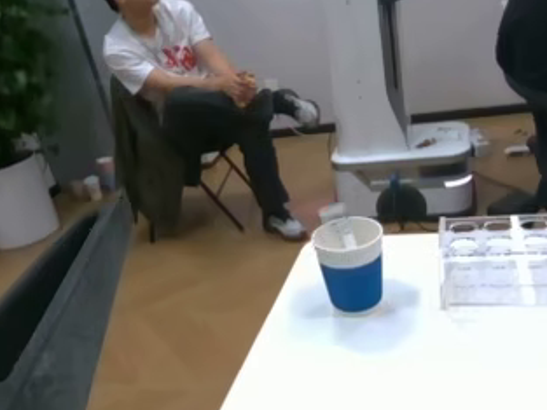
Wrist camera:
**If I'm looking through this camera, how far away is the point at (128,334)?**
77.5 in

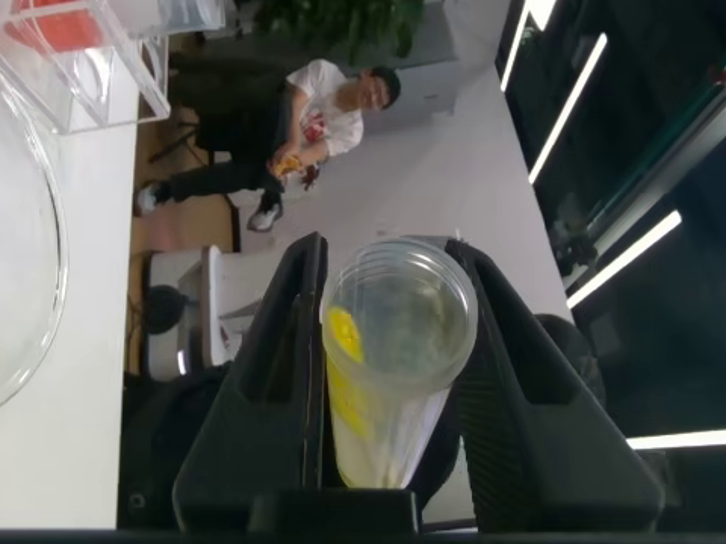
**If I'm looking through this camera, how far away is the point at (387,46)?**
120.1 in

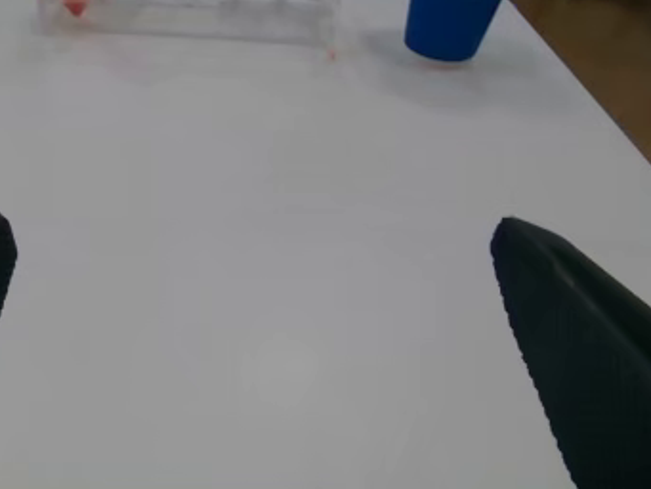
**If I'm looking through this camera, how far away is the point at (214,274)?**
12.4 in

